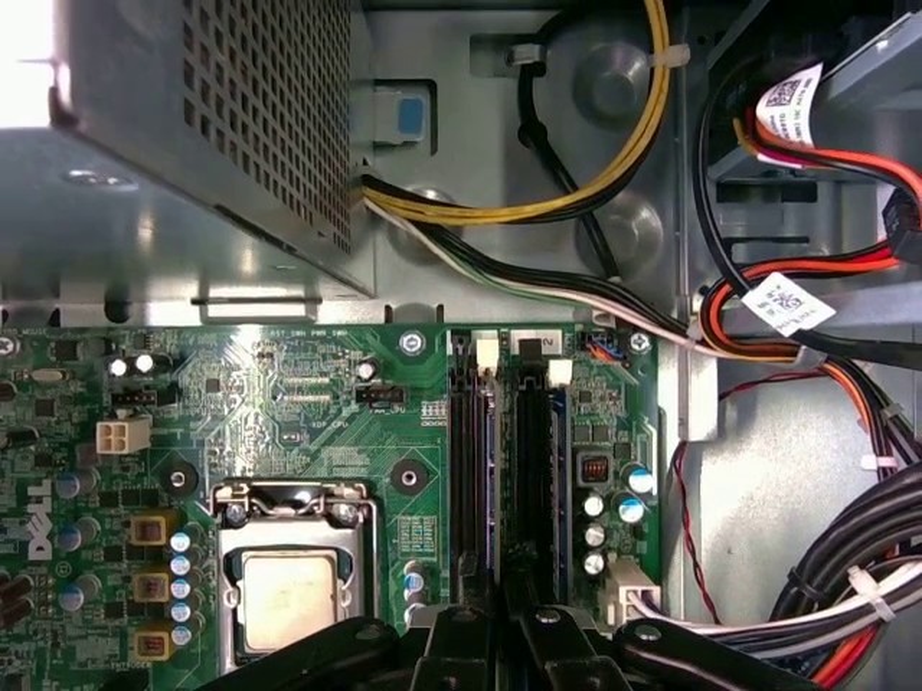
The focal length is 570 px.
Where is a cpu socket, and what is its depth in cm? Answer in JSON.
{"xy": [296, 569], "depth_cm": 17.8}
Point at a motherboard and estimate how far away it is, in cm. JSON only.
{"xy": [222, 490], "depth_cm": 18.2}
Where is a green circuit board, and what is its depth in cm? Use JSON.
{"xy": [261, 402], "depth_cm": 18.4}
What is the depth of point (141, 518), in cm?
17.7
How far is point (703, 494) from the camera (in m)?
0.196
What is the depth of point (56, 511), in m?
0.184
